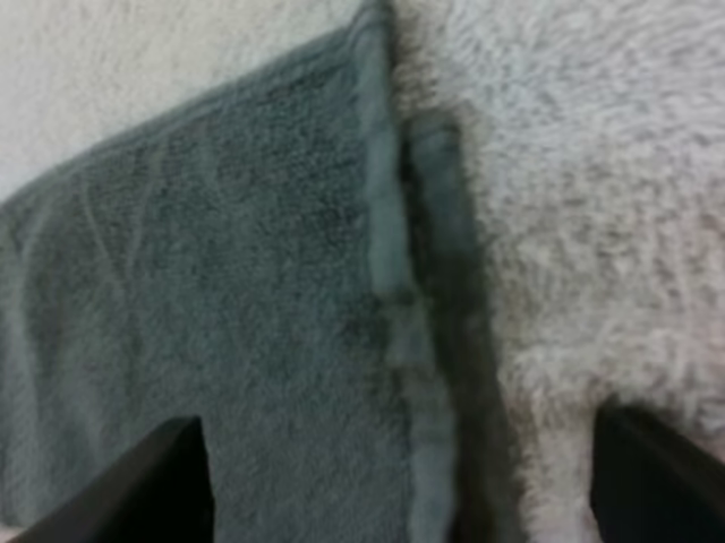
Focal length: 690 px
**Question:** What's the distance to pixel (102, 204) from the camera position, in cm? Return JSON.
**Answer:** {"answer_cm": 17.5}

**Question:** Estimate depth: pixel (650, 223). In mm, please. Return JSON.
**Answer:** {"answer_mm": 100}

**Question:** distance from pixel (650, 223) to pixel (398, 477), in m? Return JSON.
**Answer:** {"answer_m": 0.076}

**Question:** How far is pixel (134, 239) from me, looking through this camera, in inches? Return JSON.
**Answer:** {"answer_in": 6.7}

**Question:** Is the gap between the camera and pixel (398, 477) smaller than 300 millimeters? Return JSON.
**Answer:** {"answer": true}

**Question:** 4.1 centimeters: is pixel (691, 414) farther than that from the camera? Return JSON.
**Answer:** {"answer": true}

